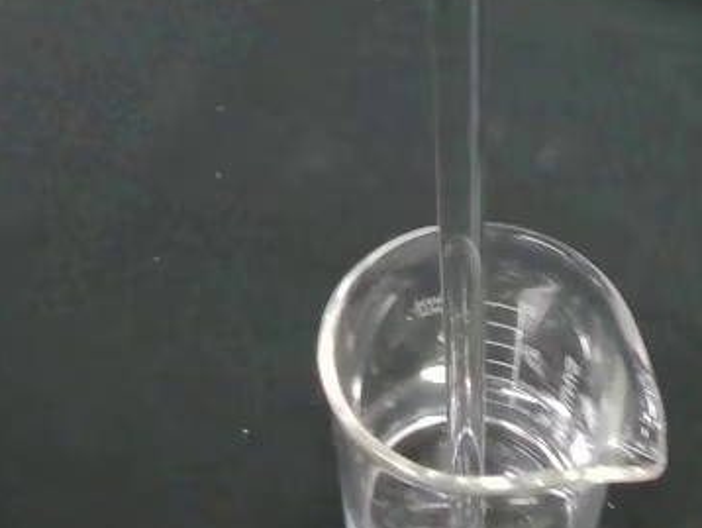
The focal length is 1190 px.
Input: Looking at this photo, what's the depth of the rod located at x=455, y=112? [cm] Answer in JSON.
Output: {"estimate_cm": 42}
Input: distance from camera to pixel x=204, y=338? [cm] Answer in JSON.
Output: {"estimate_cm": 37}
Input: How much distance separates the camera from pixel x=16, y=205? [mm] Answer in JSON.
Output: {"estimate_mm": 408}
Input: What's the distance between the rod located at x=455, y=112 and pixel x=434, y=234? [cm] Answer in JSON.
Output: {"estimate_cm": 15}
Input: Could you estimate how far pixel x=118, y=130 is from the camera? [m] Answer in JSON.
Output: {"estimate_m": 0.43}
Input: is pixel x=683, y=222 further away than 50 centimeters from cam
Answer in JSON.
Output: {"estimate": false}
